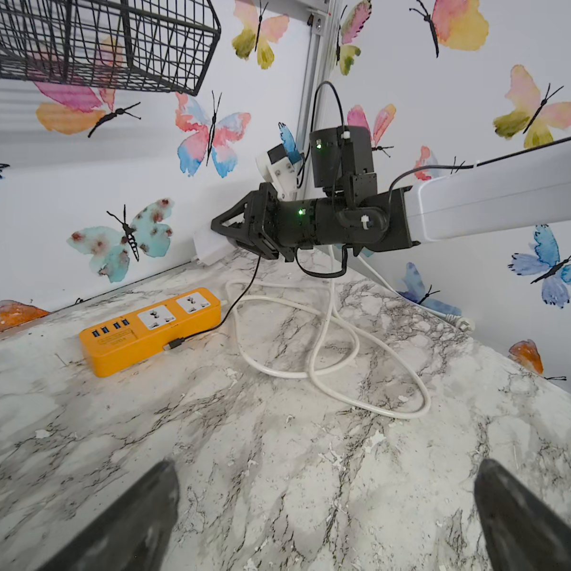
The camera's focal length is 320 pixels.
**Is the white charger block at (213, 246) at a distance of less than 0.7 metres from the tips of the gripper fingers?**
Yes

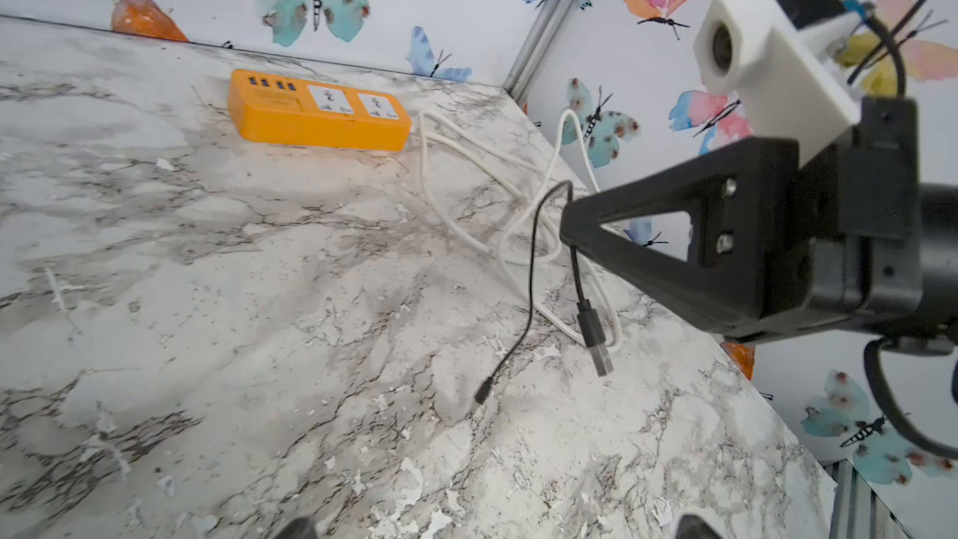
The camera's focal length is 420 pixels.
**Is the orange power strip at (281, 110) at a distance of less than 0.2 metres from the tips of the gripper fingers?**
No

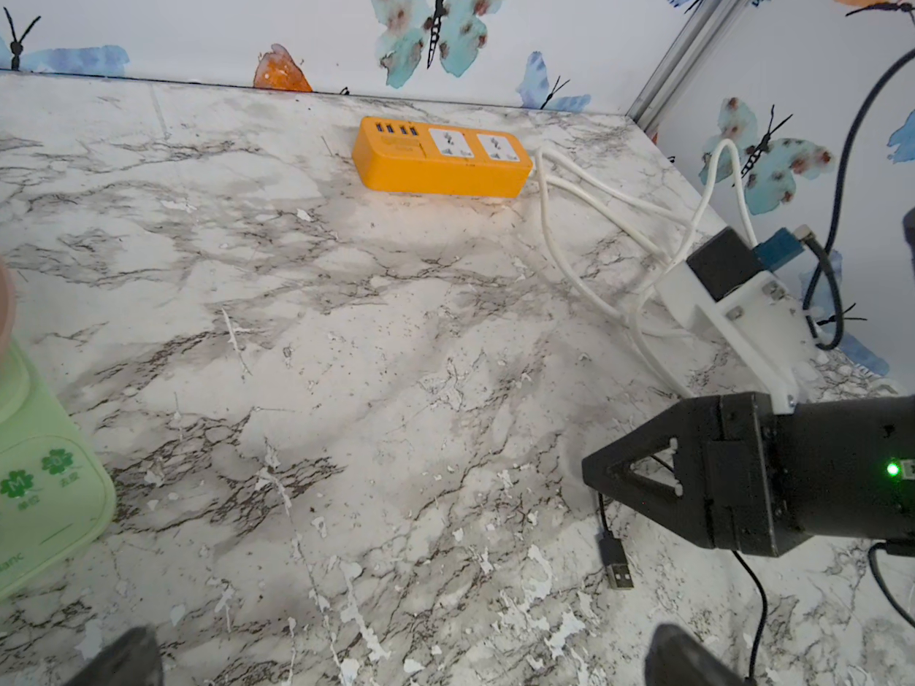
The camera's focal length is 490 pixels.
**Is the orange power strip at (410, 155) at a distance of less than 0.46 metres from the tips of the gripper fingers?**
Yes

